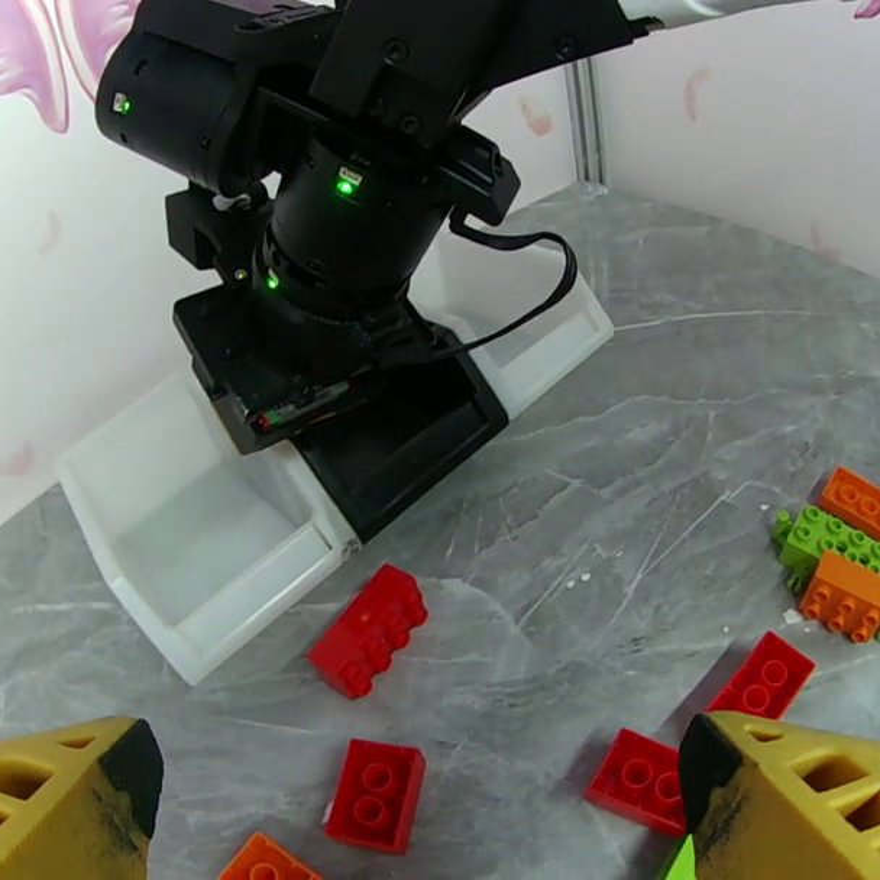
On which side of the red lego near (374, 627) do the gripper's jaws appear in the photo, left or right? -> right
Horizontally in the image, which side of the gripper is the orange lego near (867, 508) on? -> right
